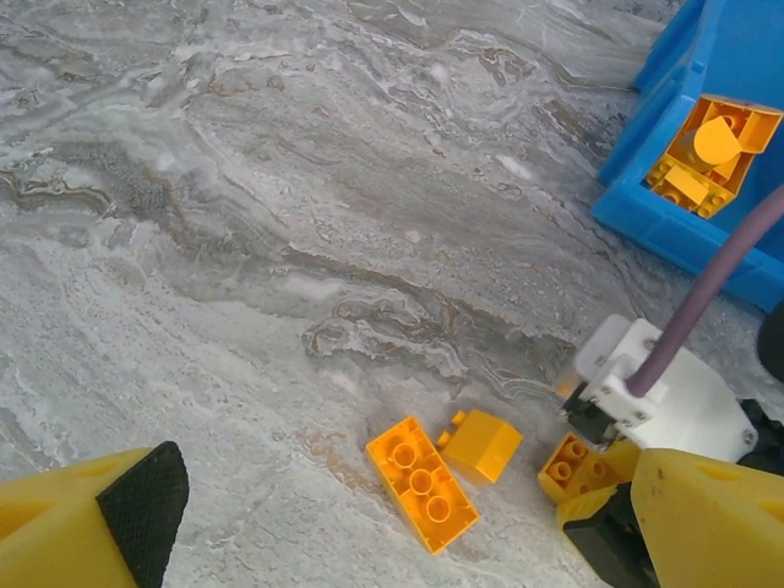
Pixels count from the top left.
Are the gripper's fingertips right or left of the blue bin at (692,66) from this viewpoint?
A: left
B: right
Answer: A
Given the orange plastic brick at (429,496), is the blue bin at (692,66) down or up from it in the picture?
A: up
B: down
Answer: A
Seen from the wrist camera, is moving the blue bin at (692,66) toward the orange plastic brick at (429,496) a move to the right or to the left?
A: left
B: right
Answer: A
In the direction the gripper is pointing, would moving 0.2 m take the fingertips beyond the blue bin at (692,66)?
A: No
B: Yes
Answer: A
After a forward step of 0.16 m, would the gripper's fingertips sit short of the orange plastic brick at (429,496)?
A: Yes
B: No
Answer: B
